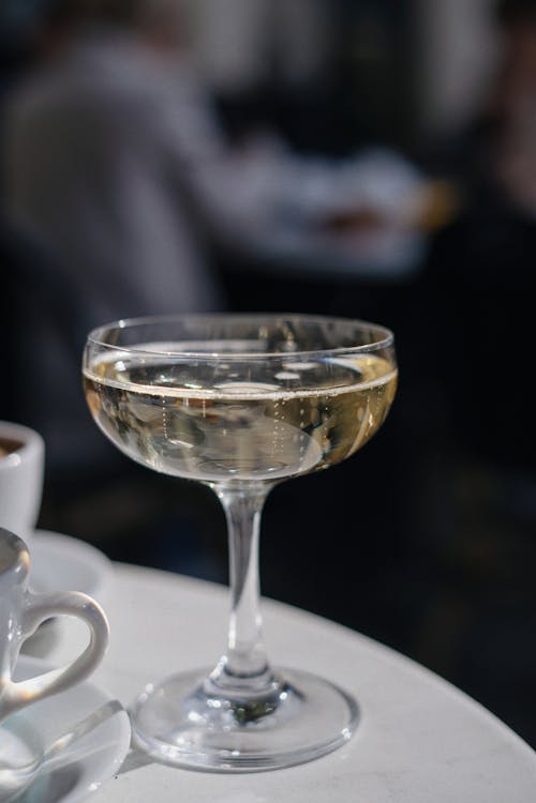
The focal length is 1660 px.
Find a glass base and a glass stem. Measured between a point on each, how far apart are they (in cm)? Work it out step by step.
Glass base: at (242, 723), depth ≈ 49.8 cm
Glass stem: at (243, 592), depth ≈ 51.2 cm
Difference across the image ≈ 3.8 cm
Depth difference = 51.2 − 49.8 = 1.4 cm
Straight-line distance = √(difference across the image² + depth difference²) = √(3.8² + 1.4²) = 4.0 cm
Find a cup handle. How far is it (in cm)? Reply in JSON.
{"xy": [70, 670], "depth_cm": 45.4}
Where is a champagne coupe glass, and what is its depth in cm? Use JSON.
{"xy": [241, 455], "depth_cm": 48.0}
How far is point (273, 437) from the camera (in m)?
0.478
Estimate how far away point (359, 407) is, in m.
0.490
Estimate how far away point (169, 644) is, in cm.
55.5
